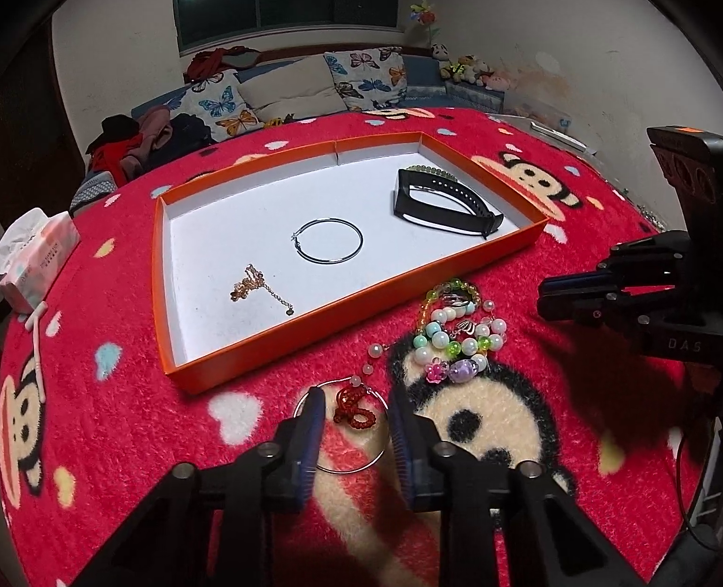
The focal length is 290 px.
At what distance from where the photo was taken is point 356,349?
15.8cm

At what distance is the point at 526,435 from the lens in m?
0.125

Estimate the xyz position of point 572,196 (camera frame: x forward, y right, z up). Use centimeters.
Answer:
(30.7, 29.1, 14.3)

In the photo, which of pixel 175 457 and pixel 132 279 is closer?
pixel 175 457

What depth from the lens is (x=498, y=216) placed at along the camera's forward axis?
22.1 centimetres

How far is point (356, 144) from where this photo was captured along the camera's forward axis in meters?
0.285

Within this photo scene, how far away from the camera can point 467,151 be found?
348mm

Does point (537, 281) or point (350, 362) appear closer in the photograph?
point (350, 362)

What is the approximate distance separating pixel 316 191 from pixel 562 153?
0.488m

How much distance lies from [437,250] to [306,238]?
99mm

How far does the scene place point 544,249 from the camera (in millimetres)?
231

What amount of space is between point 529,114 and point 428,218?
6.204ft

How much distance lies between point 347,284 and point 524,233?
14.5 centimetres

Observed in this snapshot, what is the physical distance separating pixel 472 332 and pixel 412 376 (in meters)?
0.046

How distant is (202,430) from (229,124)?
158.9 cm

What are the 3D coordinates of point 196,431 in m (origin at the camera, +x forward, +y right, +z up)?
(0.122, -0.088, -0.071)

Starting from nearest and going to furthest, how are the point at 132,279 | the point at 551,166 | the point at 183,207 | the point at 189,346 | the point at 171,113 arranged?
the point at 189,346 < the point at 132,279 < the point at 183,207 < the point at 551,166 < the point at 171,113

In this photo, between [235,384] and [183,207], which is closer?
[235,384]

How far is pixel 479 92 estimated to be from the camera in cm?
161.0

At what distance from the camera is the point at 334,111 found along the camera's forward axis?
4.895 feet

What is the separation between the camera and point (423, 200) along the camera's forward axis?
0.256 metres

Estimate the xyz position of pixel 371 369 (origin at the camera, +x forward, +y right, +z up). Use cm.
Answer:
(14.9, 0.5, -4.0)

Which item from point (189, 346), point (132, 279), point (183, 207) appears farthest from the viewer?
point (183, 207)
